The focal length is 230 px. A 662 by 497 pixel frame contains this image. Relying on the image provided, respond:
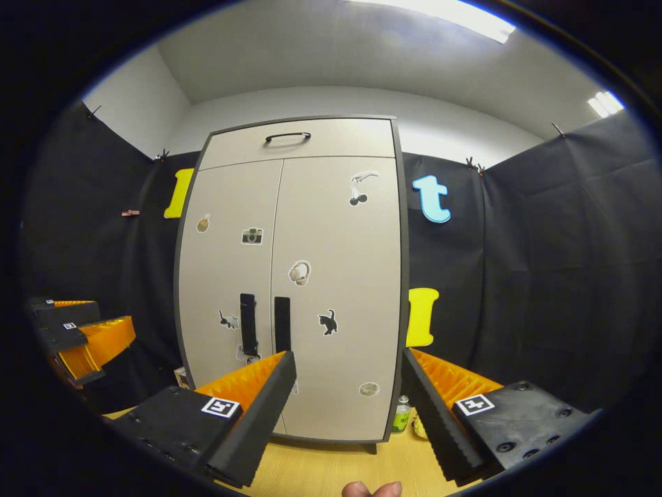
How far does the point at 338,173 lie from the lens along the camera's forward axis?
1.519 ft

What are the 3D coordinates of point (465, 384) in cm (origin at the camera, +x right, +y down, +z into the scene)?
(6.4, 7.6, 7.3)

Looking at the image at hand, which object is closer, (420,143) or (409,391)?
(409,391)

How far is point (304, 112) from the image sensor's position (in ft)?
4.857

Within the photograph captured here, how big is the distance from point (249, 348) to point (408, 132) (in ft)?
5.843

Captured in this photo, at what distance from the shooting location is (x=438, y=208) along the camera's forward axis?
3.282 ft

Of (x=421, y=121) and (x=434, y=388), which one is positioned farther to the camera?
(x=421, y=121)

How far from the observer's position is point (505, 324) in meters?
0.629

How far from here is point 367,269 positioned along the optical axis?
41.6 centimetres

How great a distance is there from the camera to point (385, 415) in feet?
1.142

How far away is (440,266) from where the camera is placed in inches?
37.98

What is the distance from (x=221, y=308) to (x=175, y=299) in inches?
6.06

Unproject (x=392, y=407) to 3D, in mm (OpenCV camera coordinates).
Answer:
(125, 394, 351)

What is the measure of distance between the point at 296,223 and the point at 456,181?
1.021 meters

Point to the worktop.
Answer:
(318, 470)

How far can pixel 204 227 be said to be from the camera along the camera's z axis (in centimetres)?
46.1

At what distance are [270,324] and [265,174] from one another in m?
0.375

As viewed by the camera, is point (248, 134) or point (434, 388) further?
point (248, 134)
